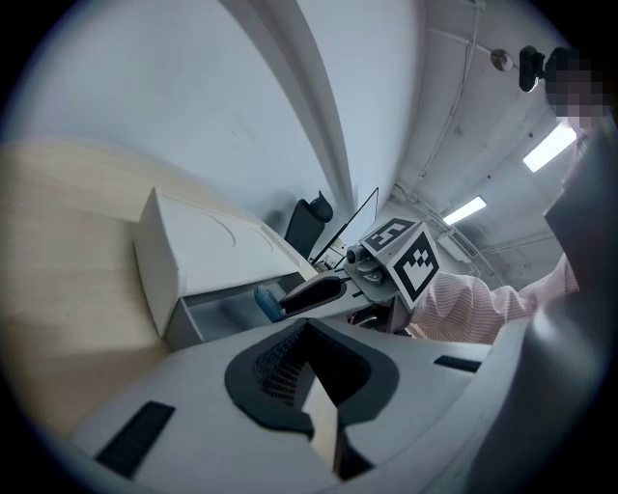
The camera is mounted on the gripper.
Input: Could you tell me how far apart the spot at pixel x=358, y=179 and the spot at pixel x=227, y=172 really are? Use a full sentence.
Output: The segment joining the spot at pixel x=358, y=179 and the spot at pixel x=227, y=172 has a length of 1270 mm.
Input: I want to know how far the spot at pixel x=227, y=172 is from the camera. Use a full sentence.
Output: In this image, the depth of the spot at pixel x=227, y=172 is roughly 630 mm.
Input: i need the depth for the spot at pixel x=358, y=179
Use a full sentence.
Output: In this image, the depth of the spot at pixel x=358, y=179 is roughly 1421 mm.
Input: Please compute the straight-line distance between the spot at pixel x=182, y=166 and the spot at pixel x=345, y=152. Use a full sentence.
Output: The estimated distance from the spot at pixel x=345, y=152 to the spot at pixel x=182, y=166 is 1001 mm.
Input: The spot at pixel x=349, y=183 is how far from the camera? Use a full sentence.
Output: The depth of the spot at pixel x=349, y=183 is 1381 mm.
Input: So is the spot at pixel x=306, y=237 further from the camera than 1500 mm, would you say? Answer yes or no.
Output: No
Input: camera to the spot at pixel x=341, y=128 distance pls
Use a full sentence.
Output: As far as I can tell, the spot at pixel x=341, y=128 is 734 mm from the camera.
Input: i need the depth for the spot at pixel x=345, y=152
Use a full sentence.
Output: The spot at pixel x=345, y=152 sits 948 mm from the camera.
